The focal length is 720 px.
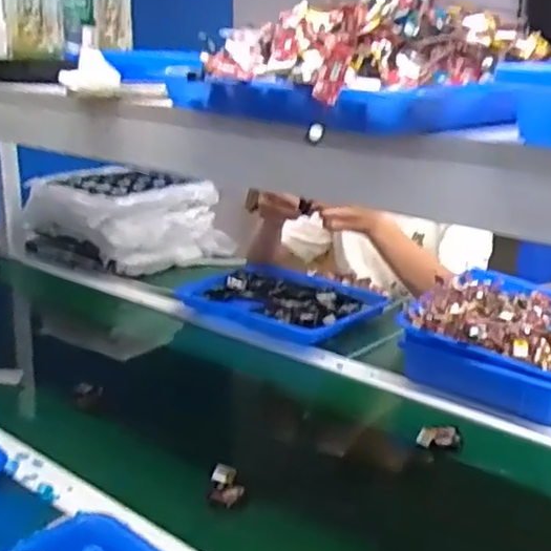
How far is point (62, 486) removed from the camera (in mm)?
783

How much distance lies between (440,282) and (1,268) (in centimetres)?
87.3

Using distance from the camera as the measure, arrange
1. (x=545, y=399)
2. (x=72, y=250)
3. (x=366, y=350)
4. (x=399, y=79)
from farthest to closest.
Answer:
(x=72, y=250)
(x=366, y=350)
(x=545, y=399)
(x=399, y=79)

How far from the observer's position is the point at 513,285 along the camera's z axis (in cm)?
112.7

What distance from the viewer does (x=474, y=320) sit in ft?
3.226

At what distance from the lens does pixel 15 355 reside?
1.605 meters

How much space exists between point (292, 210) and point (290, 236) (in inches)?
8.24

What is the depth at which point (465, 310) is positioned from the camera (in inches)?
40.28

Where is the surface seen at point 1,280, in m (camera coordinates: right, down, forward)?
(-0.532, 0.008, 1.469)

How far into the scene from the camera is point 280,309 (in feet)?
3.865

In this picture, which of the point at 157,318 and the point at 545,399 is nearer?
the point at 545,399

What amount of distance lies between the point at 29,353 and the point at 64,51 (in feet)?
3.105

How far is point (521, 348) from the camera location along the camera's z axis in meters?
0.903

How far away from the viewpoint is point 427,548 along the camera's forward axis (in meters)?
0.729

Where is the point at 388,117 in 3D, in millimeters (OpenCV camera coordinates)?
(64, -90, 402)

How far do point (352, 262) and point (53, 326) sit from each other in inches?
26.59

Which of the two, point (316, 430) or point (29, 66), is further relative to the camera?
point (316, 430)

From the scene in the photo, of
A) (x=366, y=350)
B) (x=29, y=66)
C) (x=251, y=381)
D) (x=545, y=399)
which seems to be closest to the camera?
(x=29, y=66)

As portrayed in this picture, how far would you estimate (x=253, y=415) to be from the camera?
1.281 m

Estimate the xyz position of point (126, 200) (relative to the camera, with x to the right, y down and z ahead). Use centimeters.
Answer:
(-27.6, -14.1, 137.7)

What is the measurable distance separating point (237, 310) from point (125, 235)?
0.953 feet

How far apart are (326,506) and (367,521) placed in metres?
0.044

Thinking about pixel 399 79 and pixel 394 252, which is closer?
pixel 399 79
